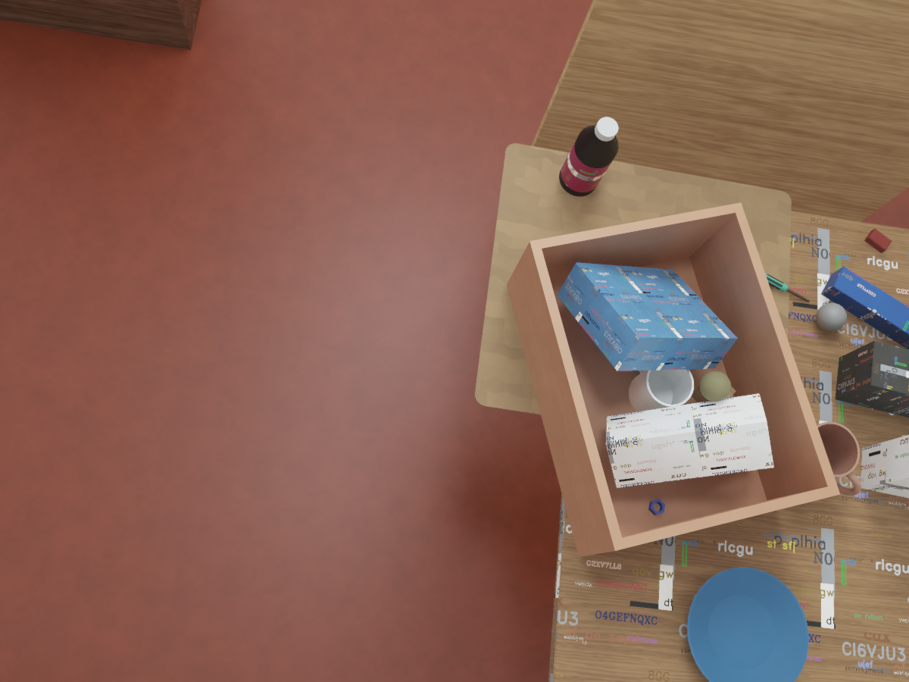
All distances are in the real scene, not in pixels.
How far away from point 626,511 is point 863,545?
13.77 inches

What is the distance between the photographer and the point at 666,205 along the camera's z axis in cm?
139.4

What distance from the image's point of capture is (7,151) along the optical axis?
86.59 inches

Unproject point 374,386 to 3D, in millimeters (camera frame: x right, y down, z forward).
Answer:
(-191, 109, 2152)

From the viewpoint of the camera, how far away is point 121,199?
220.1cm

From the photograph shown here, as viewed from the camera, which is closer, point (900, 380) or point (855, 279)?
point (900, 380)

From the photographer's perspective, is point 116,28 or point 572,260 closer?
point 572,260

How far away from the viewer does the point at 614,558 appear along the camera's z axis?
1.238 metres

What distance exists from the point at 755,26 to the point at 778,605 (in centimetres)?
91.3

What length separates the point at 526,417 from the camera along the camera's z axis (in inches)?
85.70

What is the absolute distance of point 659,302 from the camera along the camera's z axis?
3.968ft

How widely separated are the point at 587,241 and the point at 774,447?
15.15 inches

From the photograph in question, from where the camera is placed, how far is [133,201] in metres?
2.204

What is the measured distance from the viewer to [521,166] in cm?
138.2

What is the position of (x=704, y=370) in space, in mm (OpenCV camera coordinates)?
(367, 43, 1325)

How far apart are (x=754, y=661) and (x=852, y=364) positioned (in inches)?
17.55

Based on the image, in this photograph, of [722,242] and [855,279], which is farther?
[855,279]
